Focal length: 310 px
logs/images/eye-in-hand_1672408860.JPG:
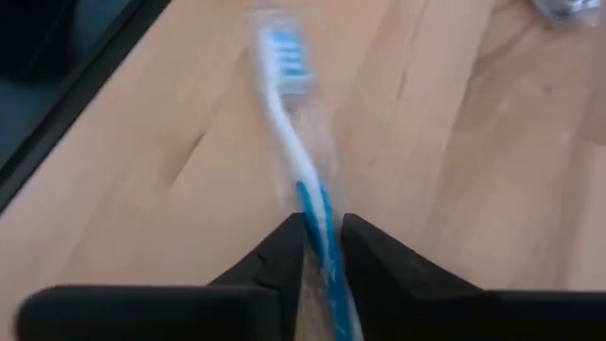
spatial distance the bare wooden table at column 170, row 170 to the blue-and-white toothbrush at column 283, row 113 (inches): 2
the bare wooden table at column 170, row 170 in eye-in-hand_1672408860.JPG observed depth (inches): 4
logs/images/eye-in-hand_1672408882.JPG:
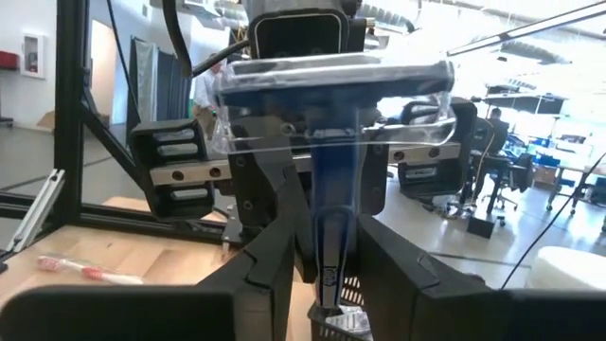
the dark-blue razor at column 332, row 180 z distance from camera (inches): 3
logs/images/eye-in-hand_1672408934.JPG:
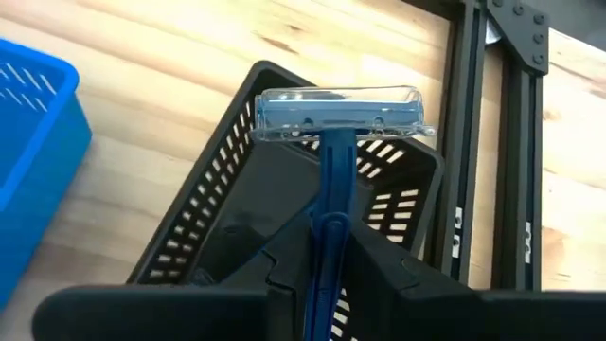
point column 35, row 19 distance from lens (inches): 7
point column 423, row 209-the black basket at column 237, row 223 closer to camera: point column 423, row 209
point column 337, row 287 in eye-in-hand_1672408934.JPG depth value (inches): 4
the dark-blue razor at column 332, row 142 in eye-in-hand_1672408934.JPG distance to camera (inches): 3
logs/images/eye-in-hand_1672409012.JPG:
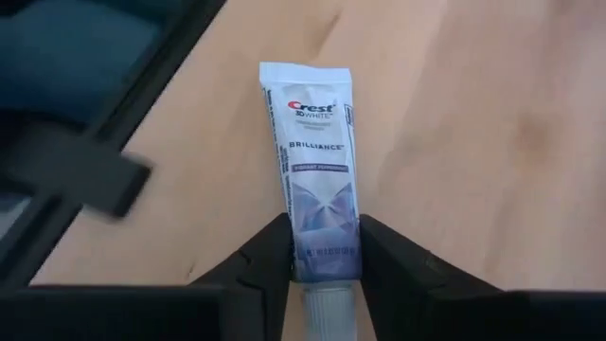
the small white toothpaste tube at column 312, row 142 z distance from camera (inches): 4
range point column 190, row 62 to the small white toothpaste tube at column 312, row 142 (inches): 3
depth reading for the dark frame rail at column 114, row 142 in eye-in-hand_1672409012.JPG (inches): 5
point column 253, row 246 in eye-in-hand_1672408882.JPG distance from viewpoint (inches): 3
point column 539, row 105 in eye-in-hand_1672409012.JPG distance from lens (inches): 5
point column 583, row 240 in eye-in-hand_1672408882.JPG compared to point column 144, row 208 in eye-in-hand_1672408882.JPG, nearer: point column 144, row 208 in eye-in-hand_1672408882.JPG
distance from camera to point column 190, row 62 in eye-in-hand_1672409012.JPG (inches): 6
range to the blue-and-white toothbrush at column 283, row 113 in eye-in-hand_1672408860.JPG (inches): 4
